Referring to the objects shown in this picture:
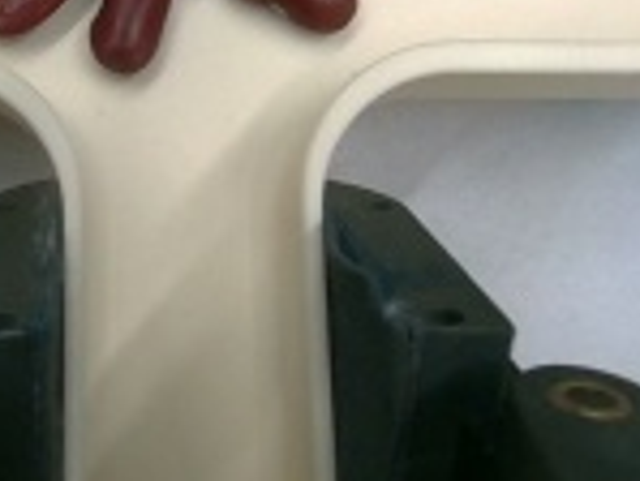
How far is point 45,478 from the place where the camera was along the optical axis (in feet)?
0.223

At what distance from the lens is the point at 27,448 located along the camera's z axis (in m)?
0.066

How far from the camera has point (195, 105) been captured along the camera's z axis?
0.334 ft

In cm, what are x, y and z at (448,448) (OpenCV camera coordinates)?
(0.9, 1.6, 7.3)

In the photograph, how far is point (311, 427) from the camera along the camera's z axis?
0.095 m

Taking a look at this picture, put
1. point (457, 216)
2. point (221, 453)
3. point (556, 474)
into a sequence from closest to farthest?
1. point (556, 474)
2. point (221, 453)
3. point (457, 216)

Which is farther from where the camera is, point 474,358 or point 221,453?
point 221,453

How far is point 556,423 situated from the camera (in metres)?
0.066

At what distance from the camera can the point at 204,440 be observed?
0.316ft

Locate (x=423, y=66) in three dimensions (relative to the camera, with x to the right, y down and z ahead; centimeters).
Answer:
(0.9, -1.6, 9.3)

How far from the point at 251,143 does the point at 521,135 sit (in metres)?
0.036

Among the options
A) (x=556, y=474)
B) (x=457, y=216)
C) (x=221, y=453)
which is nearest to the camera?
(x=556, y=474)

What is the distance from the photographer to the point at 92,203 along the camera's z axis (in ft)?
0.321

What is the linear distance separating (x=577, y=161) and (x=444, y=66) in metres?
0.035

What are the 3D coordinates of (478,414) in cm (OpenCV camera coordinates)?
(1.2, 1.3, 7.2)

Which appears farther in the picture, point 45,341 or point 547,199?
point 547,199

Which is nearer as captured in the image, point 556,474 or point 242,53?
point 556,474

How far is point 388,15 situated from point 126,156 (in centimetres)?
3.3

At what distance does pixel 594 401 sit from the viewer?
0.229ft

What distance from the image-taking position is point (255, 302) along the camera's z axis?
0.099m

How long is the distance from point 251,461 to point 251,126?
3.6 centimetres
